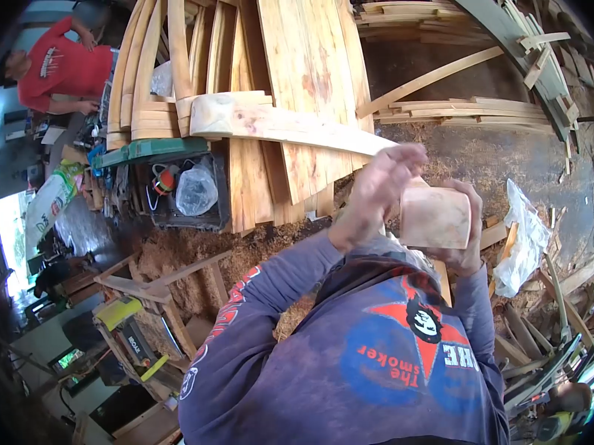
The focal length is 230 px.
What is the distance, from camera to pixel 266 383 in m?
0.169

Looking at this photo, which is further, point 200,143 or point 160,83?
point 160,83

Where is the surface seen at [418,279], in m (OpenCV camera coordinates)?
(0.229, 0.106, 0.377)

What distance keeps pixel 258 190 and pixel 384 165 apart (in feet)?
1.926

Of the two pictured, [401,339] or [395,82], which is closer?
[401,339]

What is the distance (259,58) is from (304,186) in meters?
0.487

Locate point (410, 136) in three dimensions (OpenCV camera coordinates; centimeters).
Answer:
(66.8, -51.4, 116.1)

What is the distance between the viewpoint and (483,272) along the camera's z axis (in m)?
0.280

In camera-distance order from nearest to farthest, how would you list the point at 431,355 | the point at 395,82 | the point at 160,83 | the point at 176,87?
1. the point at 431,355
2. the point at 176,87
3. the point at 160,83
4. the point at 395,82

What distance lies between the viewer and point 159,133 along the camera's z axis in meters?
0.499

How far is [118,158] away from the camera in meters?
0.415

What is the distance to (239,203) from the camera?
74.3 cm

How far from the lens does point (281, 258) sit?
1.125 ft

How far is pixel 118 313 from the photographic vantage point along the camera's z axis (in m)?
1.058

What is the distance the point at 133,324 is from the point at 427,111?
208.1 cm

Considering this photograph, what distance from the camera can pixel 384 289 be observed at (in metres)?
0.316

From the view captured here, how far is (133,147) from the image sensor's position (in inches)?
15.71

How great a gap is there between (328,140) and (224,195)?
400 mm

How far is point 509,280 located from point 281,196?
4.415ft

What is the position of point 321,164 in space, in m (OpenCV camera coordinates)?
(0.092, -0.222, 0.855)

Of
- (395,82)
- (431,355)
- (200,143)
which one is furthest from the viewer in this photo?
(395,82)

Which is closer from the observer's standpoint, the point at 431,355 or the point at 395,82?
the point at 431,355

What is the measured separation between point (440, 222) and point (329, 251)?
0.158m
